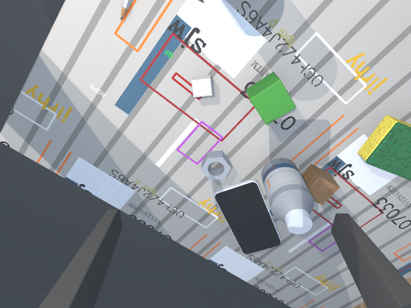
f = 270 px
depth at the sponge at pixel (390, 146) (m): 0.371
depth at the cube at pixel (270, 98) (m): 0.330
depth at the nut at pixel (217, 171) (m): 0.420
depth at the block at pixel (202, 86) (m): 0.346
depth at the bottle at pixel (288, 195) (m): 0.348
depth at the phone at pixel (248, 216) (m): 0.466
